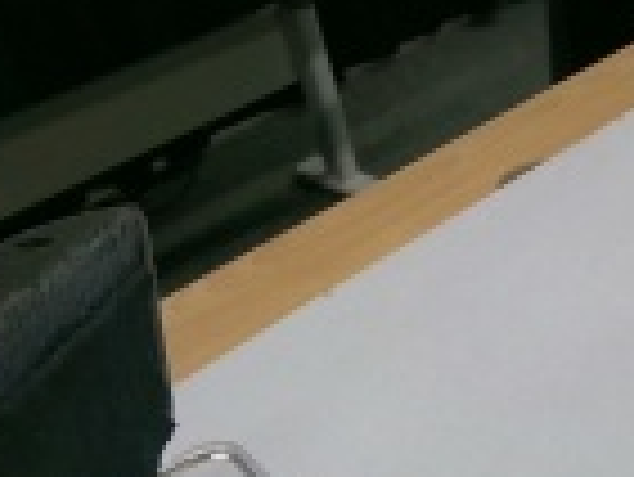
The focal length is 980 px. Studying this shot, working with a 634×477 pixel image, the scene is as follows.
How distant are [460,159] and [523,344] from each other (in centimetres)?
20.9

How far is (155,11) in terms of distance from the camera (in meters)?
1.911

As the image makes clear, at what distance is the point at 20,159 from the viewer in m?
1.703

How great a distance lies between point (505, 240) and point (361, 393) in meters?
0.113

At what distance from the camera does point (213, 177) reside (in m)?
2.175

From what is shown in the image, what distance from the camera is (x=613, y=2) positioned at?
1.452 metres

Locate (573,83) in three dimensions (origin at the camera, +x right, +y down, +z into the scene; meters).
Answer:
(0.167, -0.102, 0.622)

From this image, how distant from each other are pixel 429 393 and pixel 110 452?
0.276 m

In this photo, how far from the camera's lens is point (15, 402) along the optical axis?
7.9 cm

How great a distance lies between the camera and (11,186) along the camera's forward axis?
67.15 inches

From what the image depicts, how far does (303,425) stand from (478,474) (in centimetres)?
7.5

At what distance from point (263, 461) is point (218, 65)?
155.6 centimetres

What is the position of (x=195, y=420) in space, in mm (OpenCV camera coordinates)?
(-44, 69, 384)

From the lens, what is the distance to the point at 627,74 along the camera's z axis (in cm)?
61.6

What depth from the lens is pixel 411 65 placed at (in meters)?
2.488

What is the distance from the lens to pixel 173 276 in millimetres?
1844

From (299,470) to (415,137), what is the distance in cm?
180.1

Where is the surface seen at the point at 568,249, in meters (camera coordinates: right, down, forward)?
(0.111, 0.005, 0.419)
